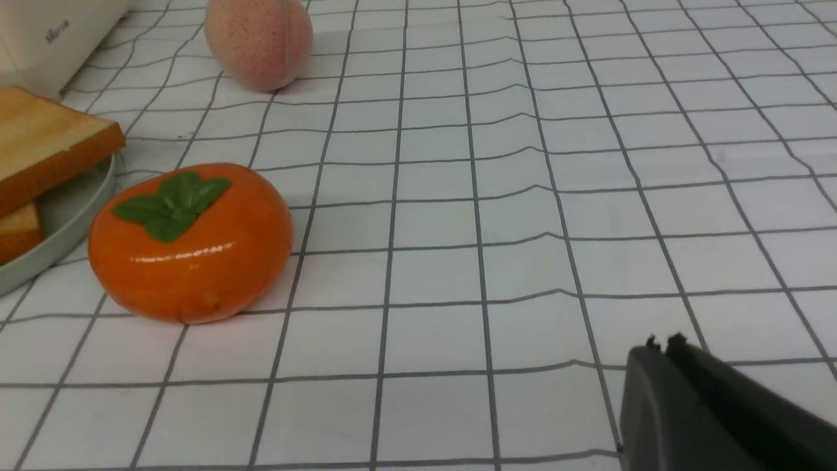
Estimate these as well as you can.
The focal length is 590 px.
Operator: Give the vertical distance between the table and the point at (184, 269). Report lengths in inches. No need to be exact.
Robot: 2 inches.
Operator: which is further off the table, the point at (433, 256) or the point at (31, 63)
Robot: The point at (31, 63).
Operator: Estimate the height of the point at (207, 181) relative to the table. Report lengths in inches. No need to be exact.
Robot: 2 inches.
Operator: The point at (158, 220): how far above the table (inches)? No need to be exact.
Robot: 2 inches.
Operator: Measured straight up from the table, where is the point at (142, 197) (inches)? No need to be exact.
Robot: 2 inches.
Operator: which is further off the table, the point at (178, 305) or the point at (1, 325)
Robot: The point at (178, 305).
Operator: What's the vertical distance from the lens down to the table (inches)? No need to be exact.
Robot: 8 inches.
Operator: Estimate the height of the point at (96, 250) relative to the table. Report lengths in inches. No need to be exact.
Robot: 2 inches.
